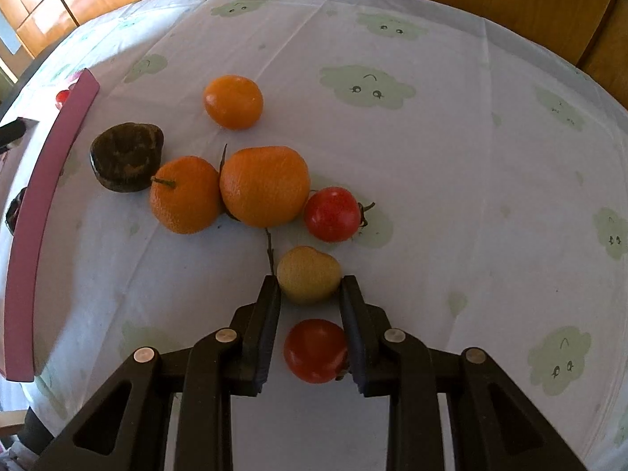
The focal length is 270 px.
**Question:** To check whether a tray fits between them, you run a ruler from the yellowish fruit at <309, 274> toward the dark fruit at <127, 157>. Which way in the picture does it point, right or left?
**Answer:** left

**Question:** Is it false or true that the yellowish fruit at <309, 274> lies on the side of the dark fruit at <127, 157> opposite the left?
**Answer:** true

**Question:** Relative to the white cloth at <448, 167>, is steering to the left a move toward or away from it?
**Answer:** away from

